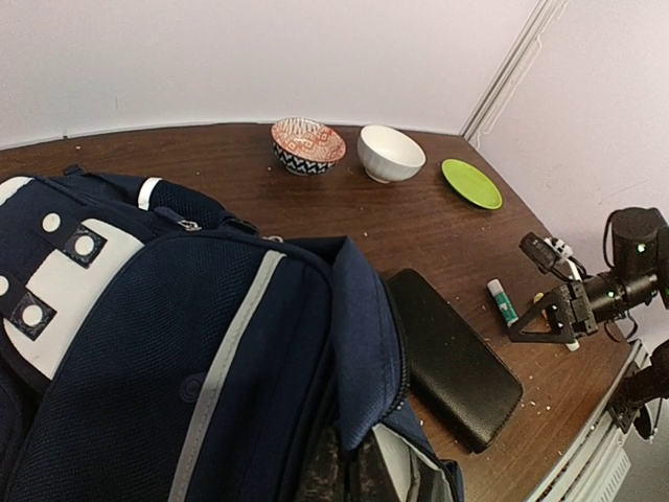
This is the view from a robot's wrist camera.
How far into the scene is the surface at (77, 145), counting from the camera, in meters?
Close to 0.419 m.

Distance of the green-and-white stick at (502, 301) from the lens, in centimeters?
Its depth is about 49.5 cm.

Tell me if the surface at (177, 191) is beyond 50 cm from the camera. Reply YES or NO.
NO

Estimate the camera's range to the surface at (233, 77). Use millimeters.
The camera is 525 mm from the surface at (233, 77).

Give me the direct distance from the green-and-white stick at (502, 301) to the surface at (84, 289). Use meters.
Straight line: 0.515 m.

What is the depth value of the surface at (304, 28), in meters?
Around 0.508 m.

